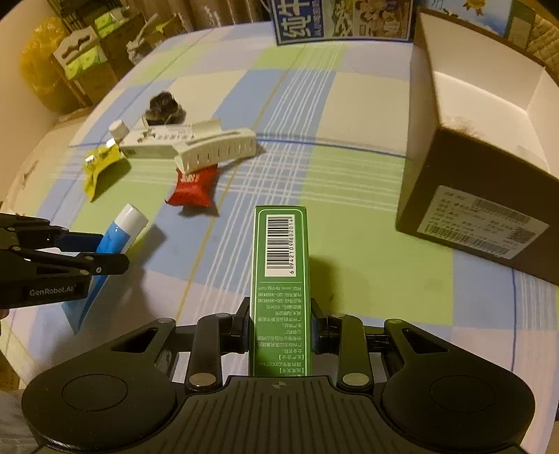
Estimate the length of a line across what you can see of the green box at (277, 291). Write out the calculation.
Real size ≈ 2.7 cm
Edges: (251, 291), (309, 291)
Size in the image = 309 - 251 = 58 px
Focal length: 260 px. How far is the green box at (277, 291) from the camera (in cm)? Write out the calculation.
Depth = focal length · real size / size in the image = 260 · 2.7 / 58 = 12.1 cm
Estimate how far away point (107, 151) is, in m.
0.314
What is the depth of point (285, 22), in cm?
35.3
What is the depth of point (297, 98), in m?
0.314
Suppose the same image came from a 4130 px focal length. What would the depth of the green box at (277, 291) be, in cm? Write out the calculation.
Depth = focal length · real size / size in the image = 4130 · 2.7 / 58 = 192.3 cm
